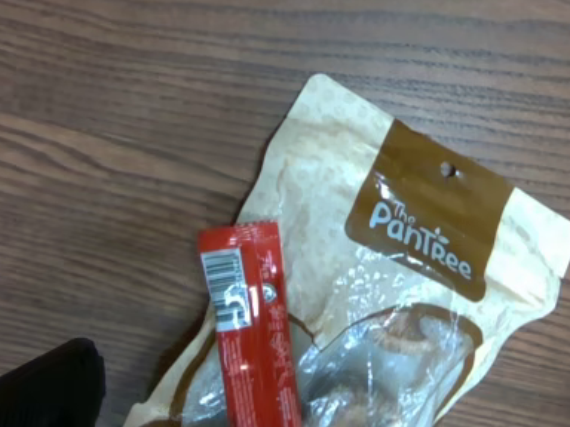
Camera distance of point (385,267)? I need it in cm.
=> 20.1 cm.
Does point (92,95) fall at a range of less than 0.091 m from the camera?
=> No.
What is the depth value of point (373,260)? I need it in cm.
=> 20.1 cm.
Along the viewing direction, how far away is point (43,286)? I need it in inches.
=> 9.0 in.
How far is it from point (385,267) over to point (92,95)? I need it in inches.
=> 5.9 in.
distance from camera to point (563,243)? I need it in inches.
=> 8.9 in.
